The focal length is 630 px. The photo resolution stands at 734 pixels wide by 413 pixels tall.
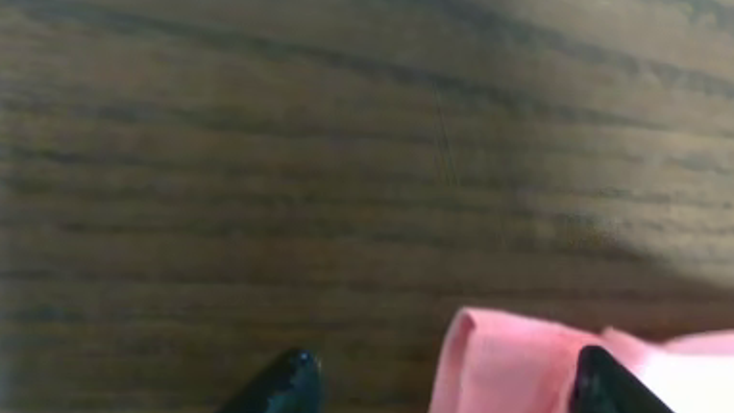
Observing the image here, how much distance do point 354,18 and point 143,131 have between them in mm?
39

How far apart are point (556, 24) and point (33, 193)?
0.091 metres

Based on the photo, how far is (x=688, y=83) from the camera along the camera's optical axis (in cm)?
11.5

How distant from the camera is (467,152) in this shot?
0.109 m

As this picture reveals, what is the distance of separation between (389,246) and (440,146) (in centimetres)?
1.9

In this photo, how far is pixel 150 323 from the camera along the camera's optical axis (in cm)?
10.2

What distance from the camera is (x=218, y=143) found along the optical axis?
103 mm

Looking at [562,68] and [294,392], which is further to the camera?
[562,68]

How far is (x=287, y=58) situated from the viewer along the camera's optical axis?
4.11 inches

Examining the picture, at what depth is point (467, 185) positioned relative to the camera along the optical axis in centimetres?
10.9

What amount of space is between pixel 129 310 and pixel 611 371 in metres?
0.071

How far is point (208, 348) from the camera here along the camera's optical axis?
10.3 cm

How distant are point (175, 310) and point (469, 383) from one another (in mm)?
49

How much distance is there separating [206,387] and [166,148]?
0.038 m

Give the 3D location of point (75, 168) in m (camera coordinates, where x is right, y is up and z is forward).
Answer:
(-0.044, 0.006, 0.100)

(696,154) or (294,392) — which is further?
(696,154)

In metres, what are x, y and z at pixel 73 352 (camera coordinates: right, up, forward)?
(-0.043, -0.022, 0.100)

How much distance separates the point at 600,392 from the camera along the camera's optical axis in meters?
0.078

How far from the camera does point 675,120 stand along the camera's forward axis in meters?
0.115

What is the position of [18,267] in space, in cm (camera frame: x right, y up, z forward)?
(-5.1, -0.9, 9.9)
